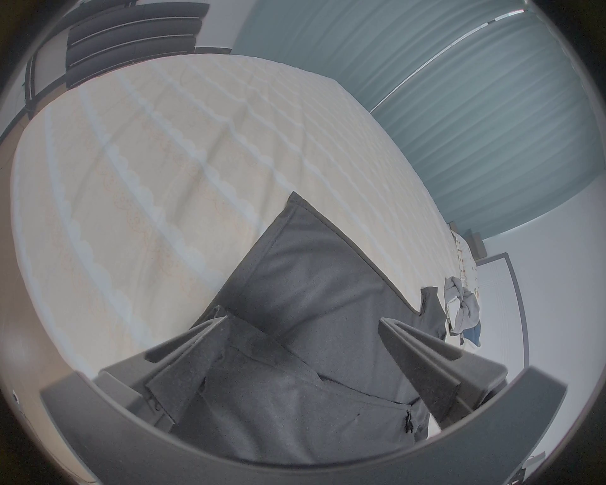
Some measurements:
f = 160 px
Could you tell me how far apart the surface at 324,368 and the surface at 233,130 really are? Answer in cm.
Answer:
34.0 cm
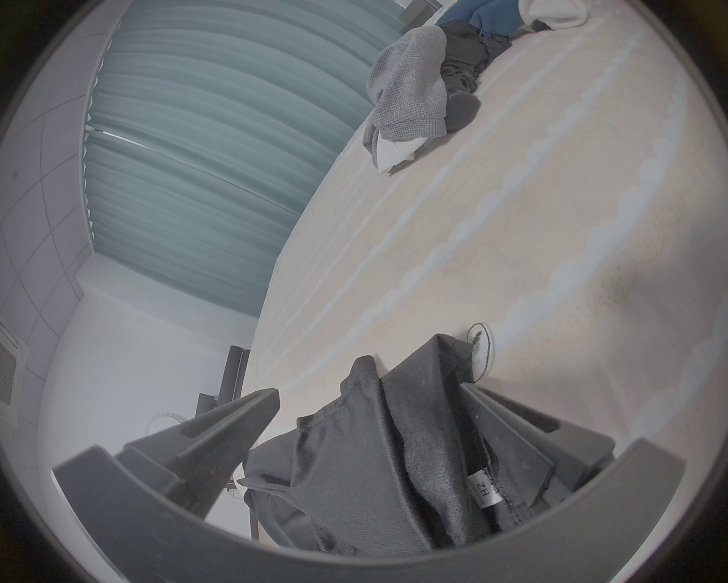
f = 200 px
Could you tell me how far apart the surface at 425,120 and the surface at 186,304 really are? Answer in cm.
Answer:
266.4 cm
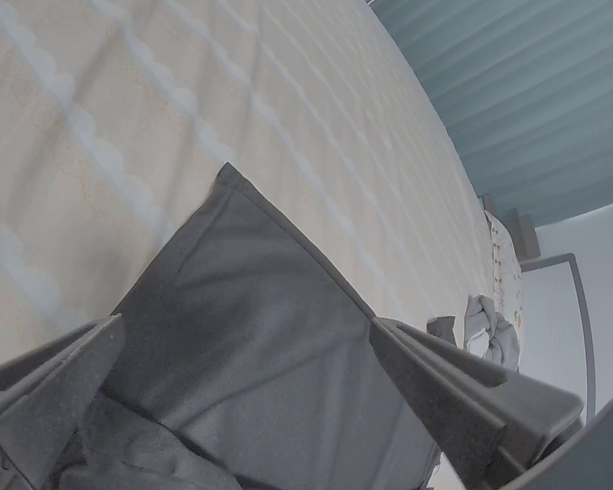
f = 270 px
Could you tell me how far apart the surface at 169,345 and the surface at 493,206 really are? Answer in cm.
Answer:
203.8 cm
